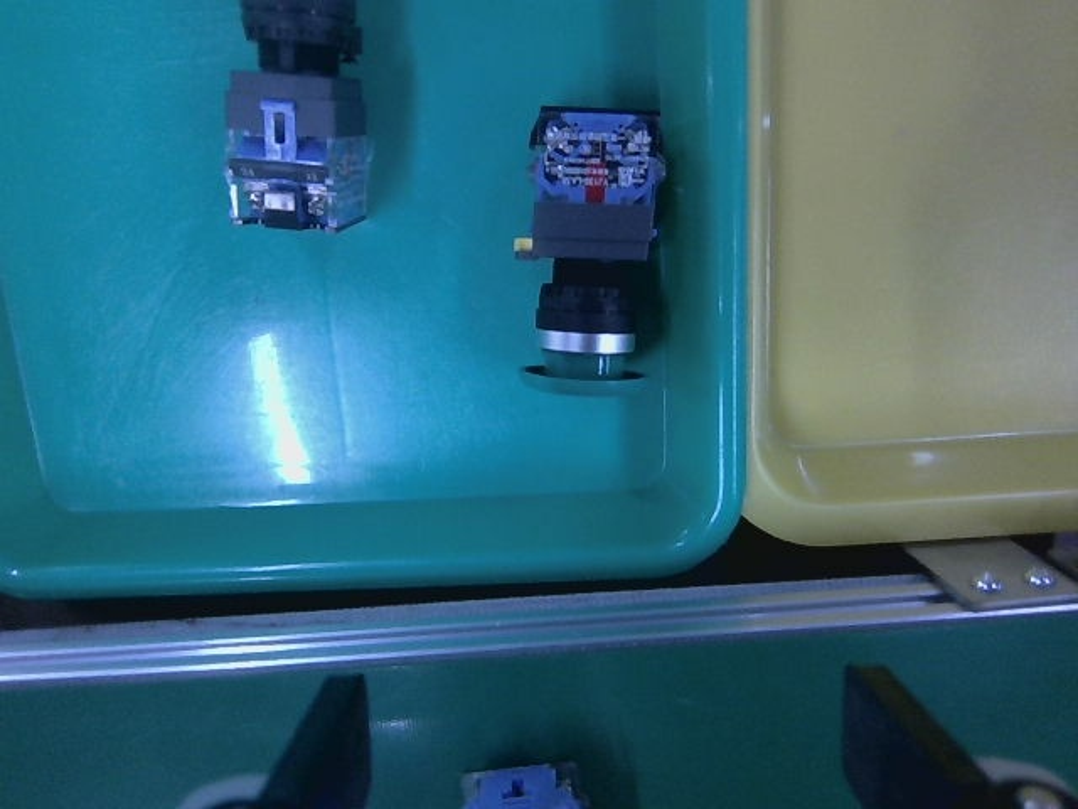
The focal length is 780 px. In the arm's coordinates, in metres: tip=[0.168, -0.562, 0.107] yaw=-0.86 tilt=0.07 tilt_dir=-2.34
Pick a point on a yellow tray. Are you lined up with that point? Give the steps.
Yellow tray: at (915, 408)
Spot straight below the gripper: (579, 543)
Offset right in the picture ≈ 0.114 m
Offset up in the picture ≈ 0.035 m
Picture right, in the arm's axes = (cos(yaw), sin(yaw)) = (cos(-0.86), sin(-0.86)) = (0.652, -0.758)
Picture up, in the arm's axes = (-sin(yaw), cos(yaw)) = (0.758, 0.652)
Move = offset right · picture right + offset up · picture up = 0.114 · (0.652, -0.758) + 0.035 · (0.758, 0.652) = (0.101, -0.064) m
Target = tip + move = (0.168, -0.562) + (0.101, -0.064) = (0.269, -0.626) m
Distance to move = √(0.101² + (-0.064)²) = 0.120 m
Lined up (within 0.02 m)? 0.120 ≥ 0.02, so no
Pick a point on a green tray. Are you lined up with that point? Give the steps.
Green tray: at (214, 369)
Spot straight below the gripper: (579, 543)
Offset right in the picture ≈ -0.115 m
Offset up in the picture ≈ 0.054 m
Picture right, in the arm's axes = (cos(yaw), sin(yaw)) = (cos(-0.86), sin(-0.86)) = (0.652, -0.758)
Picture up, in the arm's axes = (-sin(yaw), cos(yaw)) = (0.758, 0.652)
Move = offset right · picture right + offset up · picture up = -0.115 · (0.652, -0.758) + 0.054 · (0.758, 0.652) = (-0.034, 0.122) m
Target = tip + move = (0.168, -0.562) + (-0.034, 0.122) = (0.134, -0.440) m
Distance to move = √((-0.034)² + 0.122²) = 0.127 m
Lined up (within 0.02 m)? 0.127 ≥ 0.02, so no
